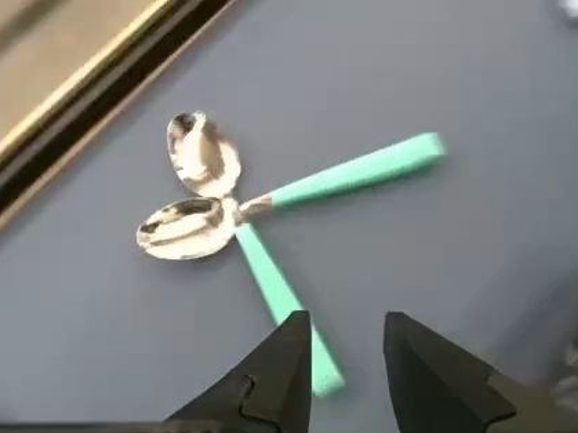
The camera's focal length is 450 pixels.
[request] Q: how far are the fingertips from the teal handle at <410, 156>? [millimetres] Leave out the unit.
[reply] 192
